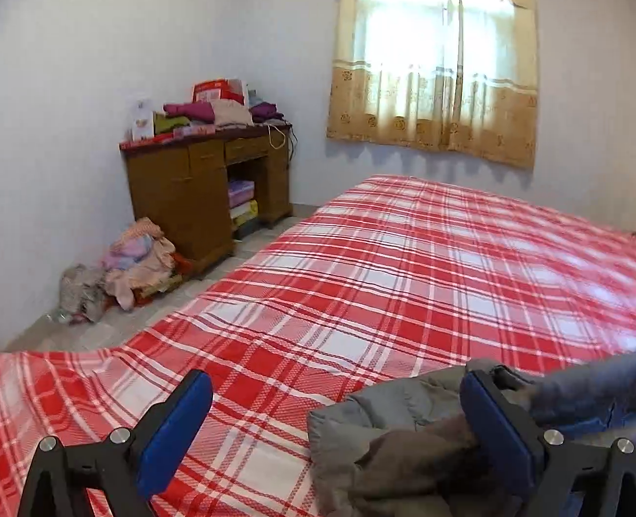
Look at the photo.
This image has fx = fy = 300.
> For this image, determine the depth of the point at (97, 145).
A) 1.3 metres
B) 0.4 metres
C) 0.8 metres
A)
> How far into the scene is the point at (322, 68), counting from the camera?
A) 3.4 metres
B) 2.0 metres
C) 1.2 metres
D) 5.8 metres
B)
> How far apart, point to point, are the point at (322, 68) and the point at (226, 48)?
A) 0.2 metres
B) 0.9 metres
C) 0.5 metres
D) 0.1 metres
B)
